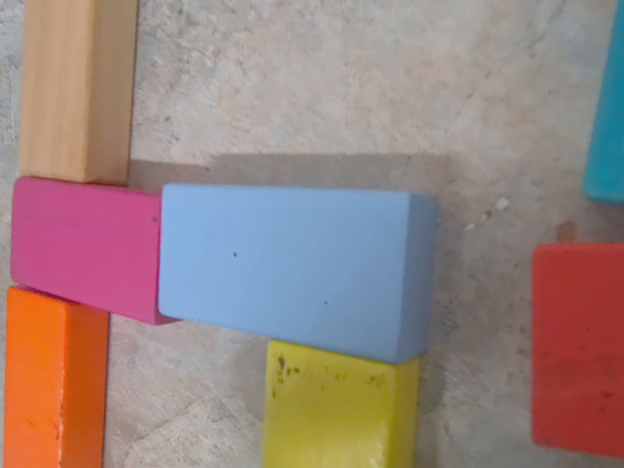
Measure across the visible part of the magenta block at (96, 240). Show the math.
Real size ≈ 2.9 cm
Edges: (89, 306), (102, 185)
Size in the image = √((102 − 89)² + (306 − 185)²) = 122 px
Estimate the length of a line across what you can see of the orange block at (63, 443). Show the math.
Real size ≈ 3.1 cm
Edges: (4, 442), (103, 445)
Size in the image = √((103 − 4)² + (445 − 442)²) = 99 px
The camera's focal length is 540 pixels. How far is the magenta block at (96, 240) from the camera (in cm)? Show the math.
Depth = focal length × real size ÷ size in the image = 540 × 2.9 ÷ 122 = 12.8 cm
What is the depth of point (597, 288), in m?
0.08
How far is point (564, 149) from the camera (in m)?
0.09
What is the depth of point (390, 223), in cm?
9.6
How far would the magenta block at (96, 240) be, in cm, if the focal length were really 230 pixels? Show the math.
Depth = focal length × real size ÷ size in the image = 230 × 2.9 ÷ 122 = 5.5 cm
